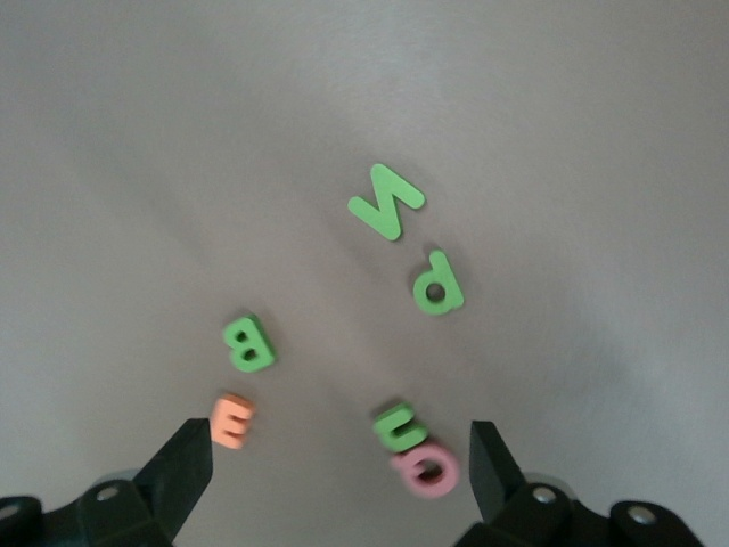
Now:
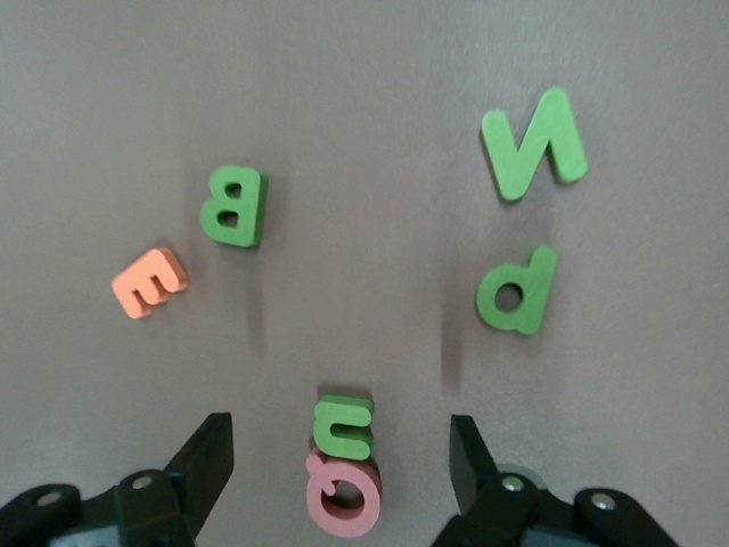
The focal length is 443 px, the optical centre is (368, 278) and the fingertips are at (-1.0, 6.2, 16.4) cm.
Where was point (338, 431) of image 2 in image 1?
[398, 433]
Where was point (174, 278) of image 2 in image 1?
[243, 408]
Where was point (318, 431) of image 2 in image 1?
[385, 441]
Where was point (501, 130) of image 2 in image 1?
[362, 205]
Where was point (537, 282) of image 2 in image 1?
[443, 273]
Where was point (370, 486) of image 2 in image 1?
[438, 454]
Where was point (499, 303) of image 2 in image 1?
[432, 299]
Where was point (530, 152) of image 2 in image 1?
[386, 207]
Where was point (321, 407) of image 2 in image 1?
[378, 425]
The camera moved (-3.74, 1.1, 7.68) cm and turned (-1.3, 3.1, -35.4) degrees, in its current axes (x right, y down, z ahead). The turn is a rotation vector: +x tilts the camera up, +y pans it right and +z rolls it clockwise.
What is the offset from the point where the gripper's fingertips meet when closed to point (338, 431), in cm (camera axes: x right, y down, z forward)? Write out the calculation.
Same point in image 1: (398, 433)
Lens distortion: small
Without the rotation = (398, 433) rotated by (1.3, -3.1, 35.4) degrees = (283, 405)
Disparity in x = 283 - 338 = -55 px
Pixels from centre = 283 - 368 = -85 px
Depth = (focal length × move right - pixels from centre × move ahead) / disparity = (443 × (-3.74) - (-85) × 7.68) / (-55) = (-1656.82 - (-652.8)) / (-55) = -1004.02 / (-55) = 18.3 cm
Right of the camera = (x - centre x) × depth / focal length = (338 - 368) × 18.3 / 443 = -1.2 cm
Down from the camera = (y - centre y) × depth / focal length = (431 - 278) × 18.3 / 443 = 6.3 cm
From the fingertips = (right, down, depth) - fingertips = (-1.2, 6.3, 18.3) - (-1.0, 6.2, 16.4) = (-0.2, 0.1, 1.9) cm
Would closing now pinch that exact spot? no
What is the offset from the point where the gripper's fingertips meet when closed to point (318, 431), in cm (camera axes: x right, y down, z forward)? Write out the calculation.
Same point in image 1: (385, 441)
Lens distortion: small
Without the rotation = (385, 441) rotated by (1.3, -3.1, 35.4) degrees = (268, 404)
Disparity in x = 268 - 318 = -50 px
Pixels from centre = 268 - 368 = -100 px
Depth = (focal length × move right - pixels from centre × move ahead) / disparity = (443 × (-3.74) - (-100) × 7.68) / (-50) = (-1656.82 - (-768)) / (-50) = -888.82 / (-50) = 17.8 cm
Right of the camera = (x - centre x) × depth / focal length = (318 - 368) × 17.8 / 443 = -2.0 cm
Down from the camera = (y - centre y) × depth / focal length = (431 - 278) × 17.8 / 443 = 6.1 cm
From the fingertips = (right, down, depth) - fingertips = (-2.0, 6.1, 17.8) - (-1.0, 6.2, 16.4) = (-1.0, -0.1, 1.4) cm
Would closing now pinch that exact spot? maybe
